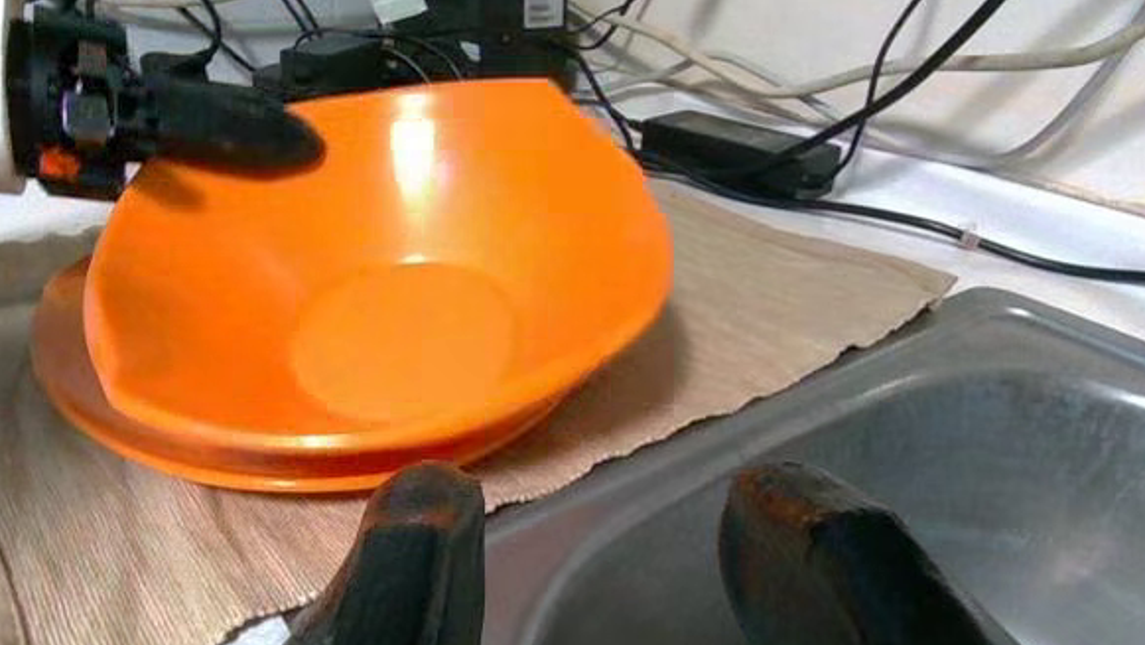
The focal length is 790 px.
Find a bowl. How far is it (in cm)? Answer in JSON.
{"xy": [391, 259], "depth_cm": 34.9}
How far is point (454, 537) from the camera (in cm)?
7.7
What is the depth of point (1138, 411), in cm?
33.4
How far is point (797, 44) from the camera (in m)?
0.537
